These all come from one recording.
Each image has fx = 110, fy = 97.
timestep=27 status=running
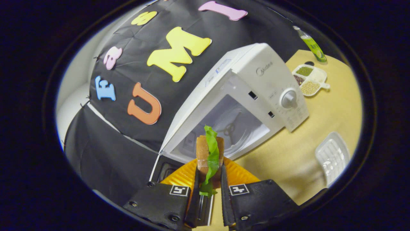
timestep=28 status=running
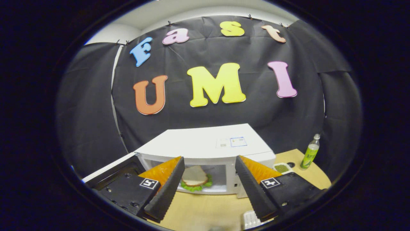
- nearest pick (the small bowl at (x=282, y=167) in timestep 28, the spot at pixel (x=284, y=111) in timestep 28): the small bowl at (x=282, y=167) in timestep 28
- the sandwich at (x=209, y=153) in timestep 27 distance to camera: 0.11 m
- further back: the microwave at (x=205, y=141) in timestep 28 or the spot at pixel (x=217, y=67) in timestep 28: the spot at pixel (x=217, y=67) in timestep 28
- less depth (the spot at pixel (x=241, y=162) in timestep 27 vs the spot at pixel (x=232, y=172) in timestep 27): the spot at pixel (x=232, y=172) in timestep 27
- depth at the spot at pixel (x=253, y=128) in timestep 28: 0.61 m
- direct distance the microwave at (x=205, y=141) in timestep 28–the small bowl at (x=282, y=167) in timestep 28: 0.43 m
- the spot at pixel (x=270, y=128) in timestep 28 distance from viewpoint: 0.58 m
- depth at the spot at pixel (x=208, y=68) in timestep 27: 0.51 m
